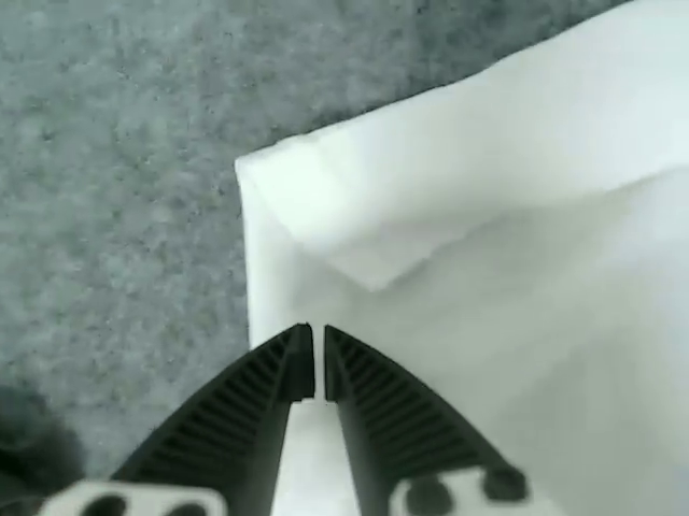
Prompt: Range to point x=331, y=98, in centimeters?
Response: ~13.6cm

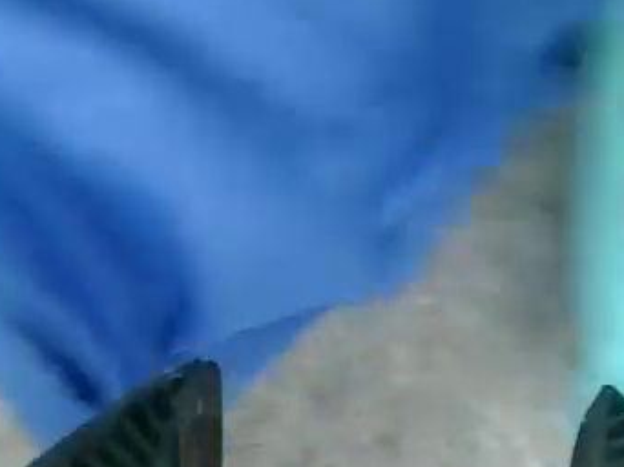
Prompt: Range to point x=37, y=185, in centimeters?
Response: ~20.1cm

